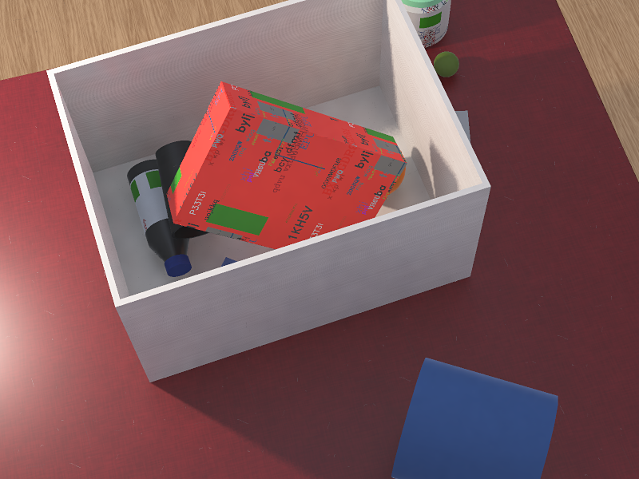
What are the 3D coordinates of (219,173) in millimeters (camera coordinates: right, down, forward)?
(-108, -71, 1226)

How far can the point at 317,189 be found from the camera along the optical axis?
1270mm

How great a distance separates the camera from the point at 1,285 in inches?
54.24

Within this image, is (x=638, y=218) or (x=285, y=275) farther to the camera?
(x=638, y=218)

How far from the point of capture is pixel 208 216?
125.7cm

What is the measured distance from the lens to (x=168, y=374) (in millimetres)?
1314

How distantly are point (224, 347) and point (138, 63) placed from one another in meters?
0.336

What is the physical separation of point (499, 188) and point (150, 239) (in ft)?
1.431

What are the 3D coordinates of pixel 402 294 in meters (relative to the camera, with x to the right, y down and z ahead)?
(0.098, 0.065, 1.345)

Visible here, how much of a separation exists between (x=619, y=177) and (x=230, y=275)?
55.4cm

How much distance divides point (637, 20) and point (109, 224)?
132.1 cm

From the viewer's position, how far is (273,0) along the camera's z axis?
91.49 inches

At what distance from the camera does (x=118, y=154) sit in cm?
142.6

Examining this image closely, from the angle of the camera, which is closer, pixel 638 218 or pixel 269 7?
pixel 269 7

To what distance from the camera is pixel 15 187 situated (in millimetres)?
1439

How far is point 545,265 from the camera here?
4.508ft

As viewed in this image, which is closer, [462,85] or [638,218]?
[638,218]

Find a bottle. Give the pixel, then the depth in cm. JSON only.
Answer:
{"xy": [157, 218], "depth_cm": 135.3}
